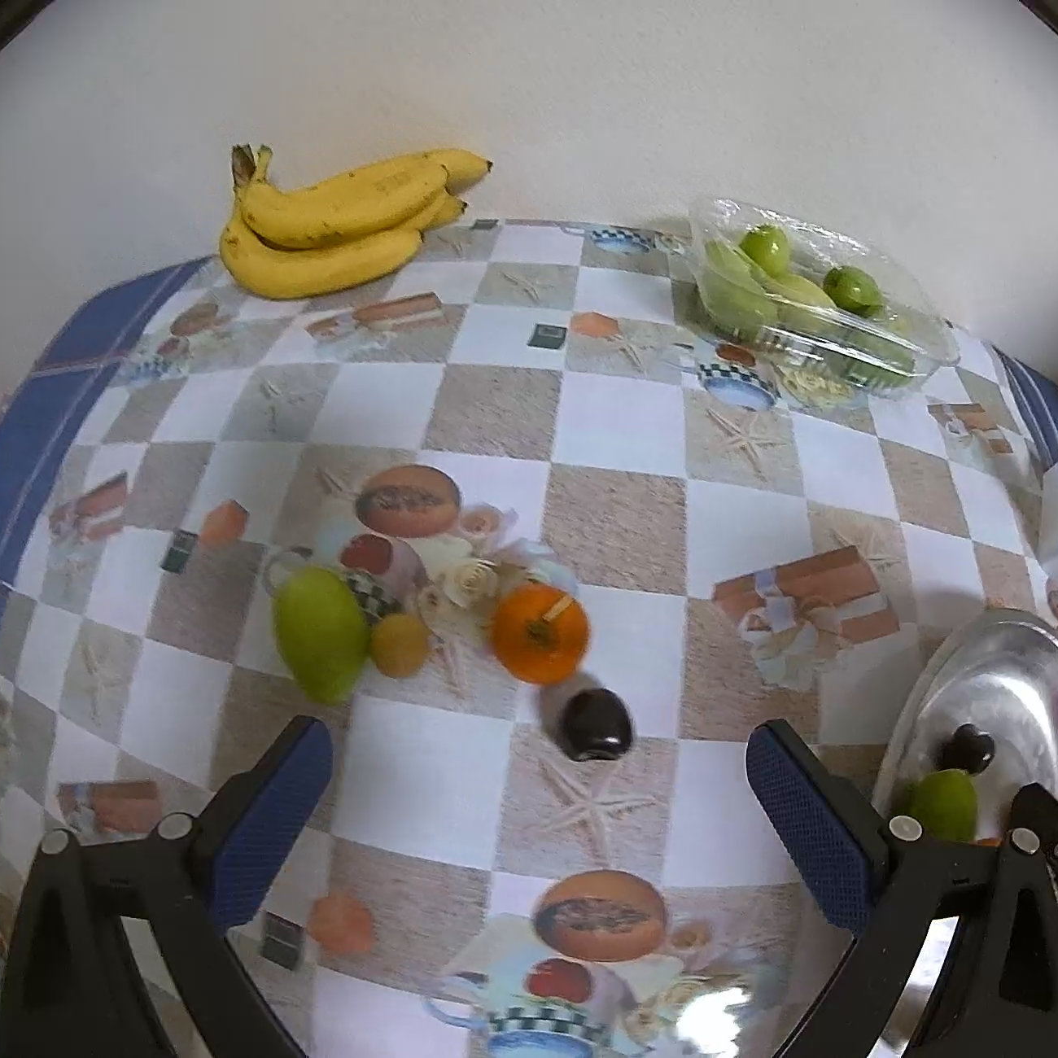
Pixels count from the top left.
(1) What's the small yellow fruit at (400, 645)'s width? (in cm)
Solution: Around 2.4 centimeters.
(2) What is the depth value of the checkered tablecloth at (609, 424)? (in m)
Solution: Around 0.246 meters.
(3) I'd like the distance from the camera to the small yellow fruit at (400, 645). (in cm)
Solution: Around 18.4 centimeters.
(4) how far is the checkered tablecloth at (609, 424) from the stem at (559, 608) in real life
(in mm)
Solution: Around 116 millimeters.
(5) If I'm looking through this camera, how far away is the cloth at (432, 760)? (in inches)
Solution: Around 7.3 inches.
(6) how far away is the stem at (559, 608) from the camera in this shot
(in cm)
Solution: Around 17.7 centimeters.
